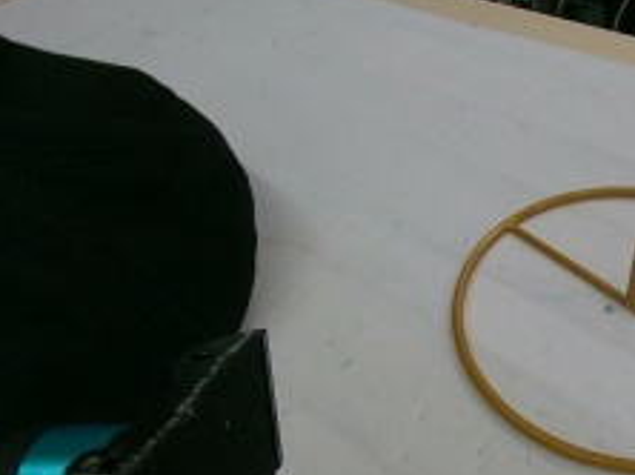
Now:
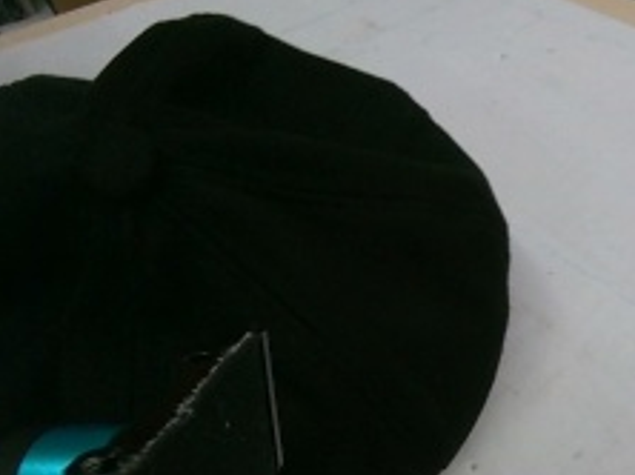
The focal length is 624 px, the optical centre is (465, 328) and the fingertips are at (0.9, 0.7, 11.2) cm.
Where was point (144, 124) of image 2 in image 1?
out of view
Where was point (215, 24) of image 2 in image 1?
out of view
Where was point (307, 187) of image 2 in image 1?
[34, 150]
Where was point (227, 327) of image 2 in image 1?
out of view
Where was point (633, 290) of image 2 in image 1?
[380, 212]
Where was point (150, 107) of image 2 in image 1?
out of view
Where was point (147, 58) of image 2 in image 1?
out of view
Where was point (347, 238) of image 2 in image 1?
[79, 187]
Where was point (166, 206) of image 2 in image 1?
out of view
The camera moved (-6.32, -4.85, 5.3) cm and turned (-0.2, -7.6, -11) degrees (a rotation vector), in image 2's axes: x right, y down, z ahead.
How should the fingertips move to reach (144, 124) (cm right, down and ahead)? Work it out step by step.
In image 1: out of view, so can't triangulate
Estimated depth ≈ 17.4 cm
Right of the camera = (x − centre x) × depth / focal length = (144 − 465) × 17.4 / 624 = -9.0 cm
Down from the camera = (y − centre y) × depth / focal length = (124 − 328) × 17.4 / 624 = -5.7 cm
Offset = (right, down, depth) − fingertips = (-9.0, -5.7, 17.4) − (0.9, 0.7, 11.2) = (-9.9, -6.4, 6.2) cm
Between the fingers? no
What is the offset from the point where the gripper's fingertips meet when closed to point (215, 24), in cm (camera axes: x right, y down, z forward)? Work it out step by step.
In image 1: out of view, so can't triangulate
Estimated depth ≈ 24.5 cm
Right of the camera ≈ -9.9 cm
Down from the camera ≈ -12.1 cm
Offset = (right, down, depth) − fingertips = (-9.9, -12.1, 24.5) − (0.9, 0.7, 11.2) = (-10.8, -12.8, 13.3) cm
Between the fingers? no
